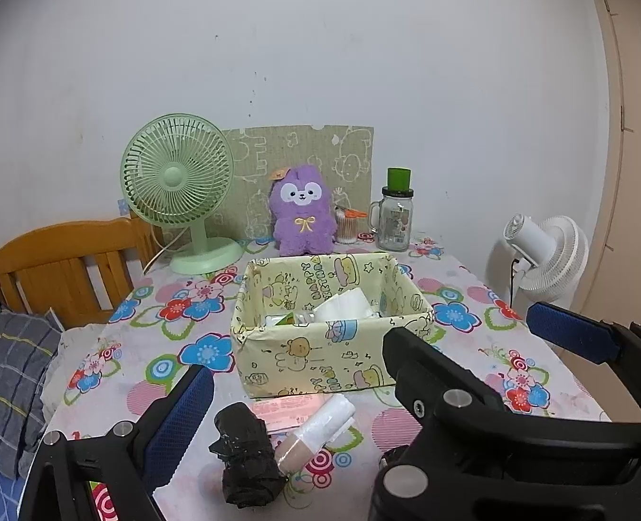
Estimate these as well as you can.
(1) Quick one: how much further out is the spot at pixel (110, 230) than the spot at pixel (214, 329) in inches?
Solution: 9 inches.
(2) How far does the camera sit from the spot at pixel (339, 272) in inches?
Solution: 16 inches.
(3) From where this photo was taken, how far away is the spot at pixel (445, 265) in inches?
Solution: 23 inches.
